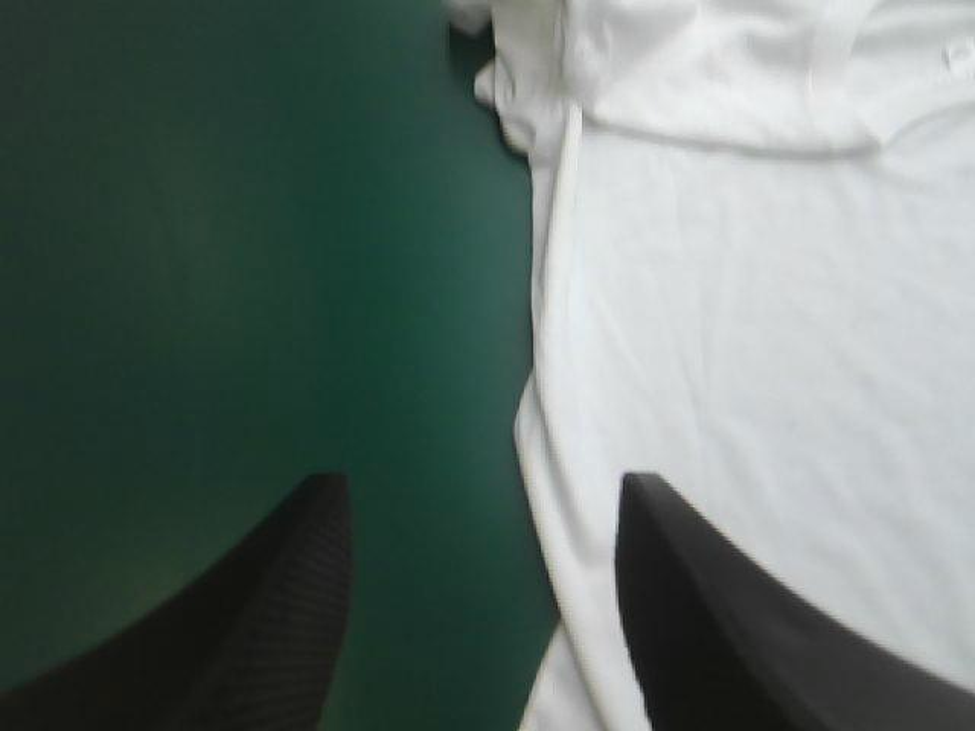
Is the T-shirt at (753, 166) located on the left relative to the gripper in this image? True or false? False.
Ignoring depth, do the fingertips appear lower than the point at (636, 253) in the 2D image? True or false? True.
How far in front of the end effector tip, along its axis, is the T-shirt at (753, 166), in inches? About 12.8 in.
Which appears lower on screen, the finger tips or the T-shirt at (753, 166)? The finger tips.
